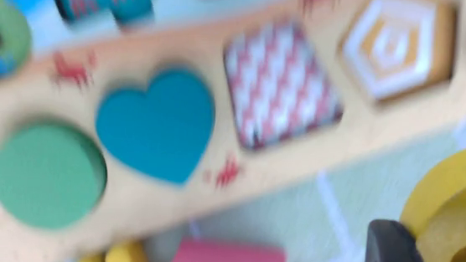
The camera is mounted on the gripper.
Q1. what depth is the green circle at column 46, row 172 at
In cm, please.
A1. ~16.3 cm.

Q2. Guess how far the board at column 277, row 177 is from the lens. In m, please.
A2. ~0.167 m.

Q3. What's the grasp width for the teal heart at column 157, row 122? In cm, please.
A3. ~3.4 cm.

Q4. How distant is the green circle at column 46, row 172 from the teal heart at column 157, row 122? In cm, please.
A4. ~4.0 cm.

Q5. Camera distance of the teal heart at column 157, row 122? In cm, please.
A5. ~15.6 cm.

